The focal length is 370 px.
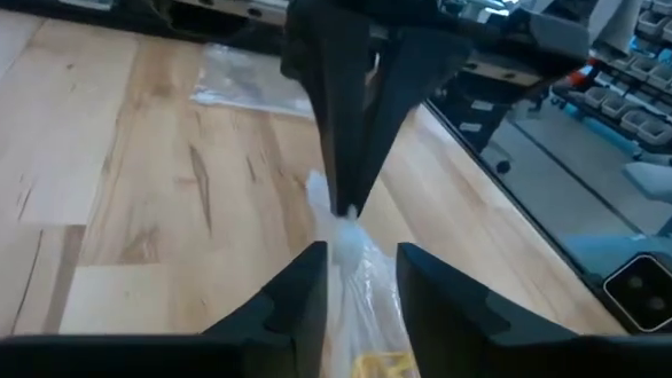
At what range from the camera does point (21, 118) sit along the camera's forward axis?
0.876 feet

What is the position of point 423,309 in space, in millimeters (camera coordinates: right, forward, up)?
(20, 85, -28)

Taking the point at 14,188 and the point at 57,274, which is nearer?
the point at 57,274

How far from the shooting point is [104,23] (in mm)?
417

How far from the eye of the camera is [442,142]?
1.444 feet

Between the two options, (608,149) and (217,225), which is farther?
(608,149)

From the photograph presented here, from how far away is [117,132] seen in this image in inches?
11.28

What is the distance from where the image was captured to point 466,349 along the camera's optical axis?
6.6cm

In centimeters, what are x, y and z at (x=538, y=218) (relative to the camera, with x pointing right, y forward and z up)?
(19.9, 36.7, -2.9)

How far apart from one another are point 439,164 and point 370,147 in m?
0.269

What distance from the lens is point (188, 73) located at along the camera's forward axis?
393 mm

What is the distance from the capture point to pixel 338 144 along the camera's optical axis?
0.471ft

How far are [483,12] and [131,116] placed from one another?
28.0 cm

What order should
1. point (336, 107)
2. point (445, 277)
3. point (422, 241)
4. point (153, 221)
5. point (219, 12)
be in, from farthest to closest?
point (422, 241), point (153, 221), point (219, 12), point (336, 107), point (445, 277)

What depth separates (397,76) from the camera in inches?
5.76

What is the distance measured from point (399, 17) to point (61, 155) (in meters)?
0.241

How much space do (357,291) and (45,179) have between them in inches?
8.29

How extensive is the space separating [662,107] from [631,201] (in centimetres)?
97.4

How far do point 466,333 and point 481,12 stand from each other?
14.0cm

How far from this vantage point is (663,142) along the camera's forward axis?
8.505 feet

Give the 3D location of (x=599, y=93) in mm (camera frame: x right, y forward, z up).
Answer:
(2089, 2970, 760)

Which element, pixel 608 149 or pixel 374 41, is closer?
pixel 374 41

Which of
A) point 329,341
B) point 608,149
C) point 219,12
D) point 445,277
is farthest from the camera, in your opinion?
point 608,149
